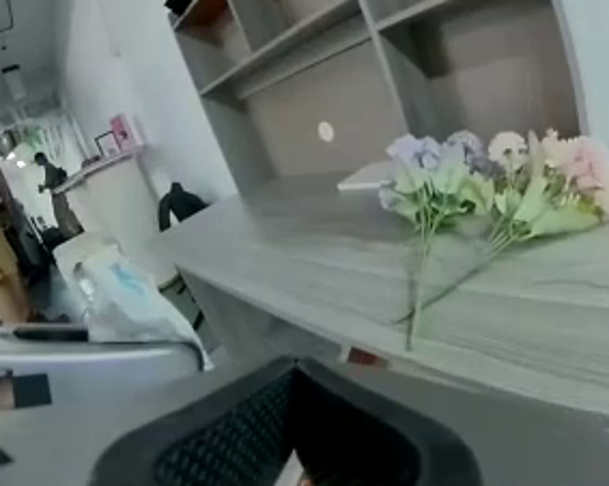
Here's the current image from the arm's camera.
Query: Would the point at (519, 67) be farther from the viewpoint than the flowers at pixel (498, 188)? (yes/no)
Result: yes
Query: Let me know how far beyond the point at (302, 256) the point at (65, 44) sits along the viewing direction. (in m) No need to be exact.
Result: Compared with the point at (302, 256), the point at (65, 44) is farther from the lens by 1.9 metres.
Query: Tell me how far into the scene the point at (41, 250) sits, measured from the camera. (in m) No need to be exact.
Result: The camera is separated from the point at (41, 250) by 3.3 metres.
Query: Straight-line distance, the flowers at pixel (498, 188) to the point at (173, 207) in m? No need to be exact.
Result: Between the flowers at pixel (498, 188) and the point at (173, 207), the distance is 1.3 metres.
